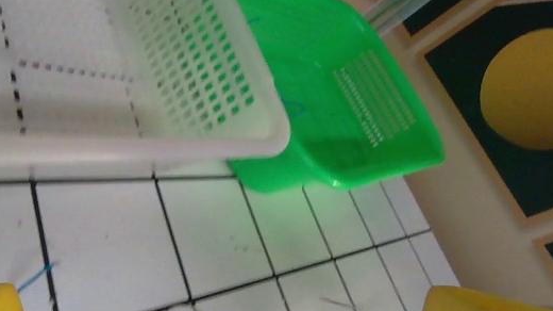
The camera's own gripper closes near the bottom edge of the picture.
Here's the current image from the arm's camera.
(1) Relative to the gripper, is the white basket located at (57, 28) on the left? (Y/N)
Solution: Y.
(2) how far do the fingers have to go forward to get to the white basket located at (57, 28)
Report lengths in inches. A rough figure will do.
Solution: 12 in along the approach axis.
